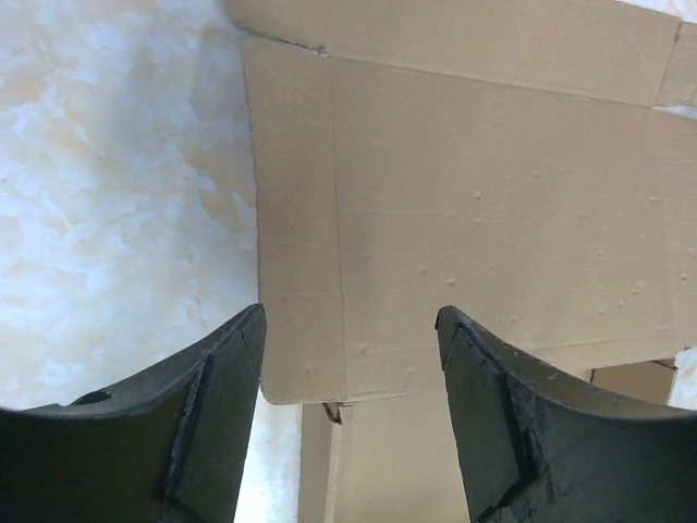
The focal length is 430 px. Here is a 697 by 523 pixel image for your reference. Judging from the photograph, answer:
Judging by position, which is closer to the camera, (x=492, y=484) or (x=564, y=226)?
(x=492, y=484)

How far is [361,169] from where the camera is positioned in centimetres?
22.9

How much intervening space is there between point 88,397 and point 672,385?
362 mm

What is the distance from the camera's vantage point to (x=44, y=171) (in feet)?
0.636

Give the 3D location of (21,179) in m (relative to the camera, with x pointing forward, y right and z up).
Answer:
(0.192, -0.152, 0.038)

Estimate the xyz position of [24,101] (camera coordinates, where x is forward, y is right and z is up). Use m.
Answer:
(0.185, -0.145, 0.071)

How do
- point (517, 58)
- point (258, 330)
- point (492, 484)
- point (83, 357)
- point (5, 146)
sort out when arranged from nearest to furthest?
point (492, 484) → point (258, 330) → point (5, 146) → point (83, 357) → point (517, 58)

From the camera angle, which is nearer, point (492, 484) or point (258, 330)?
point (492, 484)

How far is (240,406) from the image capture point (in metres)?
0.117

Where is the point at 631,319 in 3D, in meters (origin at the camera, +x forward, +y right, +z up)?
(0.280, 0.184, -0.038)

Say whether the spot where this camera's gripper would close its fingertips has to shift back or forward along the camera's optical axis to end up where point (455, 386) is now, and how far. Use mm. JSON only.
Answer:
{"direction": "back", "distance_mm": 22}

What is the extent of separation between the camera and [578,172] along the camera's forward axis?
28.2 cm

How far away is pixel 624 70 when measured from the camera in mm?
294

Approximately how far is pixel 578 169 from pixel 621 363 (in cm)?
13.1

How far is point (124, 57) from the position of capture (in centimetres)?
19.3

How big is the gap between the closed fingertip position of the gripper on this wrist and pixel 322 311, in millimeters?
56

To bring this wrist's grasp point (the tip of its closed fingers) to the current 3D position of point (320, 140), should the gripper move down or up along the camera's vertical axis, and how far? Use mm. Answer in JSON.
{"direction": "up", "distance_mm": 83}

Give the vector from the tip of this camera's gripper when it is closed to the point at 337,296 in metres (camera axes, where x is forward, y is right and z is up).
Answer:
(0.062, -0.009, 0.002)

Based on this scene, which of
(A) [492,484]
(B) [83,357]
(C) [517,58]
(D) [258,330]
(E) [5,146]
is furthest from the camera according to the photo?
(C) [517,58]

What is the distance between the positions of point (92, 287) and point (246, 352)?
136 millimetres

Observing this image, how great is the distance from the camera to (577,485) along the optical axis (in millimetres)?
61

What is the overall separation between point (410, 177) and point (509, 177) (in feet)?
0.224

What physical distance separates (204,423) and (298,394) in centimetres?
9.7

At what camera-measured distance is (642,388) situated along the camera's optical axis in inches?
12.60

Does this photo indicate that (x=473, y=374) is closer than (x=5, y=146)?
Yes

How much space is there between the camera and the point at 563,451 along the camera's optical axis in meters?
0.062

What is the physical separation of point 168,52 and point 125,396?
181mm
